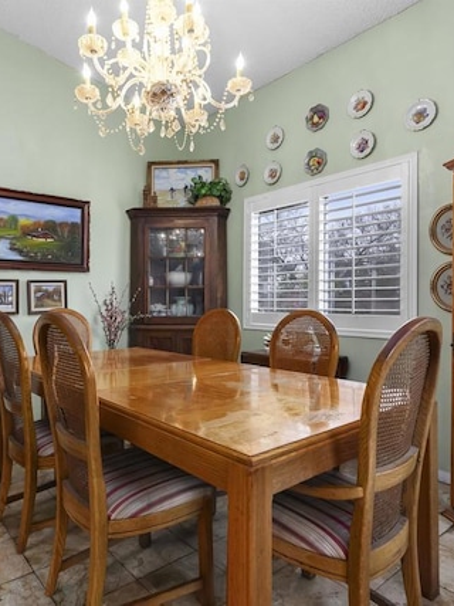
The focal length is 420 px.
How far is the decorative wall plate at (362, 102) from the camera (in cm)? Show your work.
Opposite edges: (361, 89), (361, 118)
Actual span: about 20.5 cm
Span in the image = 118 - 89 = 29 px
Distance from the camera = focal length * actual span / span in the image = 420 * 20.5 / 29 = 296.9 cm
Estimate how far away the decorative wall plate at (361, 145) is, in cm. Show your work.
Opposite edges: (362, 130), (362, 159)
Actual span: about 21.2 cm
Span in the image = 159 - 130 = 29 px
Distance from the camera = focal length * actual span / span in the image = 420 * 21.2 / 29 = 307.0 cm
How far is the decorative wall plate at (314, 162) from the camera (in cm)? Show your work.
Opposite edges: (315, 147), (315, 175)
Actual span: about 22.2 cm
Span in the image = 175 - 147 = 28 px
Distance from the camera = focal length * actual span / span in the image = 420 * 22.2 / 28 = 333.0 cm
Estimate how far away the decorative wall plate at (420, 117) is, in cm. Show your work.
Opposite edges: (422, 98), (422, 130)
Actual span: about 20.9 cm
Span in the image = 130 - 98 = 32 px
Distance from the camera = focal length * actual span / span in the image = 420 * 20.9 / 32 = 274.3 cm
